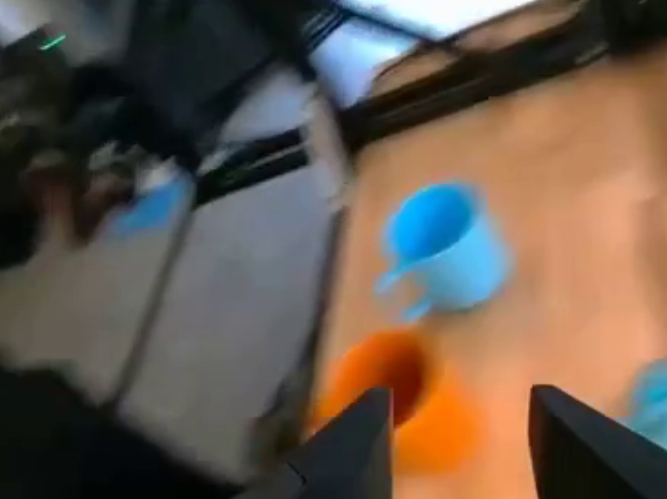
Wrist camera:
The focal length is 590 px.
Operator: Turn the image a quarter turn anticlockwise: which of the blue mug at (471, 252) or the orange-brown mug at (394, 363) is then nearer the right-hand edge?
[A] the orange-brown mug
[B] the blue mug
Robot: [A] the orange-brown mug
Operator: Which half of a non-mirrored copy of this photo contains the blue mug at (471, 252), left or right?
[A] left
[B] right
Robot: [B] right
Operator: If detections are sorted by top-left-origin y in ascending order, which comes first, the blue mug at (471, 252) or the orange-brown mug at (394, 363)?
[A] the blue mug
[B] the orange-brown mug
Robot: [A] the blue mug
